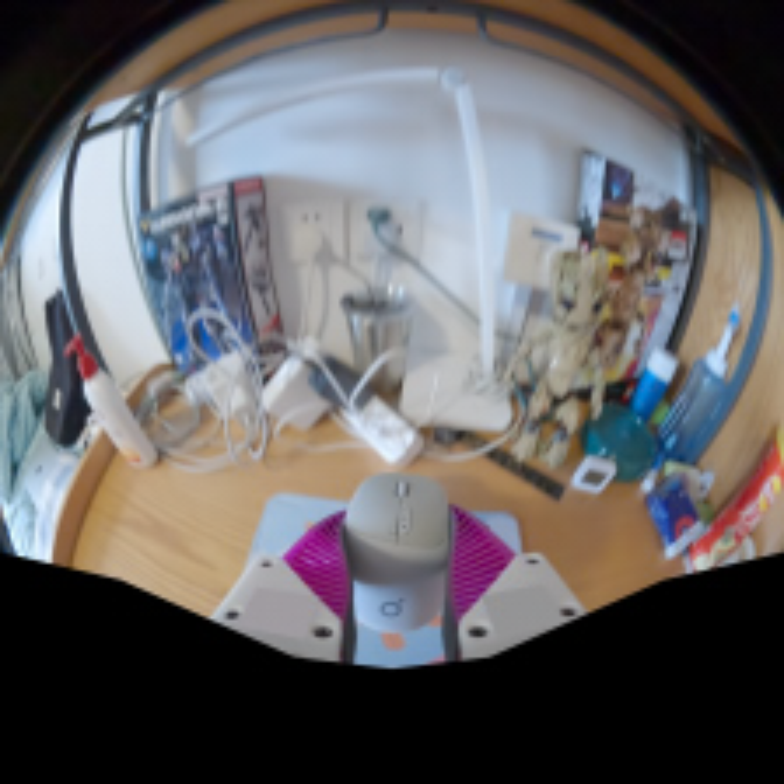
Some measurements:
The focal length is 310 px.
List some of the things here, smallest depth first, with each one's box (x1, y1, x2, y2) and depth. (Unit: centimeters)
light blue mouse pad: [248, 494, 522, 668], 27.6 cm
small white digital thermometer: [570, 455, 616, 494], 27.9 cm
model kit box: [140, 178, 284, 374], 29.9 cm
groot figurine: [508, 248, 609, 466], 29.9 cm
white power strip: [343, 396, 424, 469], 32.0 cm
metal cup: [340, 287, 413, 396], 33.3 cm
white desk lamp: [186, 66, 511, 430], 39.2 cm

